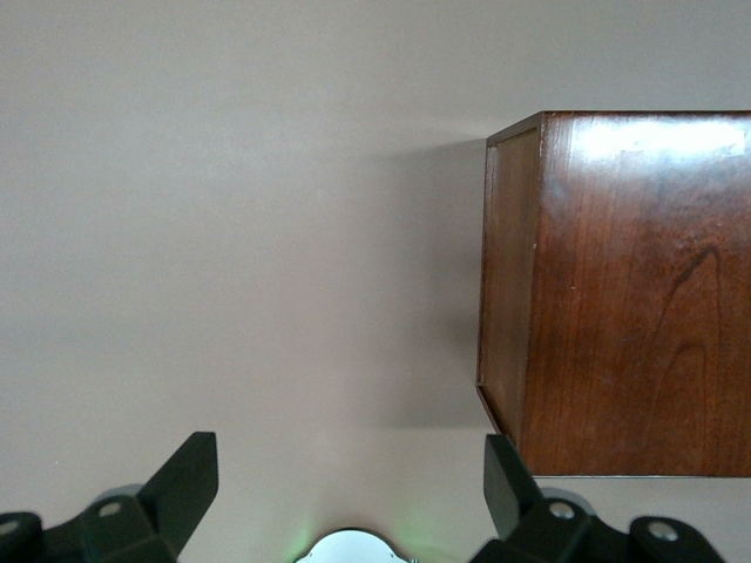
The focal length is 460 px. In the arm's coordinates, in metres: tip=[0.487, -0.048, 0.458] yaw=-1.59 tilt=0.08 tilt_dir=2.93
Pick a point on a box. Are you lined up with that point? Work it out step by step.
Box: at (621, 282)
Where the gripper would land: (376, 275)
Gap right in the picture ≈ 0.223 m
Gap up in the picture ≈ 0.020 m
Picture right, in the arm's axes = (cos(yaw), sin(yaw)) = (cos(-1.59), sin(-1.59)) = (-0.019, -1.000)
Picture up, in the arm's axes = (-sin(yaw), cos(yaw)) = (1.000, -0.019)
Move = gap right × picture right + gap up × picture up = 0.223 × (-0.019, -1.000) + 0.020 × (1.000, -0.019) = (0.016, -0.223) m
New position = tip + move = (0.487, -0.048) + (0.016, -0.223) = (0.503, -0.271) m
Distance to move = √(0.016² + (-0.223)²) = 0.224 m
Lined up (within 0.02 m)? 0.224 ≥ 0.02, so no
